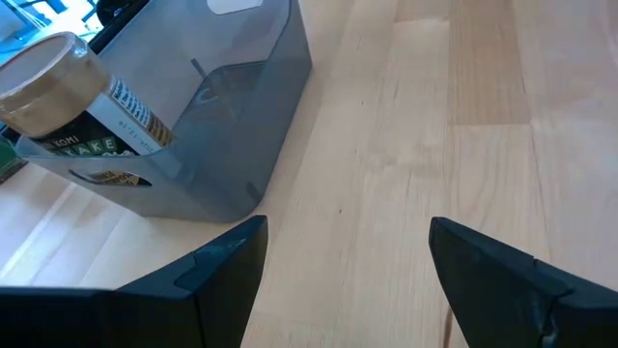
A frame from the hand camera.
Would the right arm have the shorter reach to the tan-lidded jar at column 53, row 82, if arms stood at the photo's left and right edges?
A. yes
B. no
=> B
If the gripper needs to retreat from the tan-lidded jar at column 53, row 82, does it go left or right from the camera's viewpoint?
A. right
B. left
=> A
